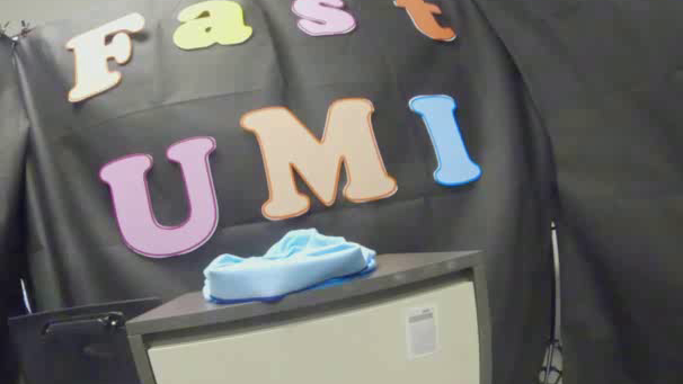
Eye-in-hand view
**Question:** Give me the range from the camera to the point at 448,359.
**Answer:** 13.9 in.

**Question:** the depth at the point at 434,128?
**Answer:** 38.3 in.

**Question:** If I'm looking through this camera, how far away is the point at 546,335?
**Answer:** 40.0 in.

**Question:** For this image, determine the depth of the point at 422,221.
**Answer:** 35.3 in.

**Question:** How far is the point at 202,127 from where the picture was taken?
**Answer:** 31.9 in.

**Question:** Which is the closer of the two, the point at 130,127 or the point at 61,296?
**Answer:** The point at 61,296.

**Question:** How long would a straight line from the point at 130,127 to the point at 434,128 be?
**Answer:** 30.5 in.

